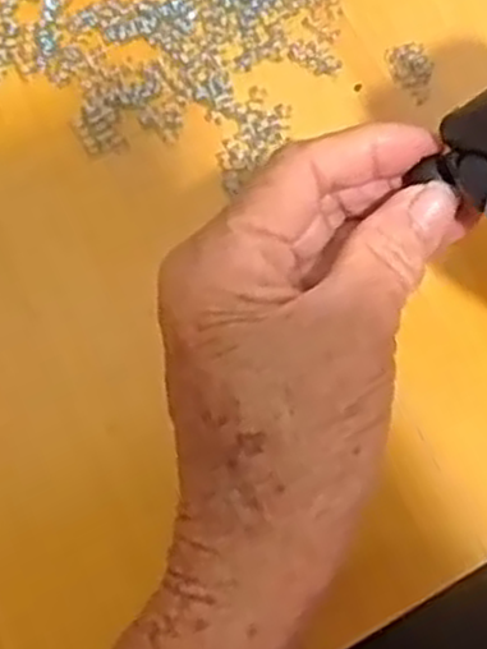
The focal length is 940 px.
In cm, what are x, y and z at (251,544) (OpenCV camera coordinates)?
(0.2, 5.1, 23.8)

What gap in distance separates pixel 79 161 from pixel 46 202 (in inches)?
0.79

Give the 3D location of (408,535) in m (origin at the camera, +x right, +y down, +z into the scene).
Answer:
(0.055, 0.069, 0.327)

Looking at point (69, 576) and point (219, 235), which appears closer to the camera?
point (219, 235)

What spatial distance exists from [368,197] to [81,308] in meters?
0.129

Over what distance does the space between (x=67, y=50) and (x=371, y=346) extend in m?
0.207

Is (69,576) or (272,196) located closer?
(272,196)

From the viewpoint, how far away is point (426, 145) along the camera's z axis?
0.267 m

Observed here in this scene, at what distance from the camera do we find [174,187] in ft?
1.196

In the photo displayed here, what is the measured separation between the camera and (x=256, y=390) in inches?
9.42

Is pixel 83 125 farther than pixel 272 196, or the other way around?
pixel 83 125

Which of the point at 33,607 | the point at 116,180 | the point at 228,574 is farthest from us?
the point at 116,180

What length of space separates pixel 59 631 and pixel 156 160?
0.541 ft

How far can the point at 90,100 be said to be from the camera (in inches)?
14.61

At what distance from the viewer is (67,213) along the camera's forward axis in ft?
1.200

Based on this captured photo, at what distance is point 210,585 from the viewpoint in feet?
0.795

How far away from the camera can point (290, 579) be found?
23.8cm

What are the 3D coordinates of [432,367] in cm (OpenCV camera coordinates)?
(6.7, 1.5, 33.7)

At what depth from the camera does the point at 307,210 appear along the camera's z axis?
25.9cm

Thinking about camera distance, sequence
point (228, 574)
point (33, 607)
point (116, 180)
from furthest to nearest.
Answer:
point (116, 180), point (33, 607), point (228, 574)

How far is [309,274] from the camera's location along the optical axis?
0.281 meters

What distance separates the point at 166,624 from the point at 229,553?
2.3 centimetres

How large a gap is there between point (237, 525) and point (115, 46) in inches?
8.56
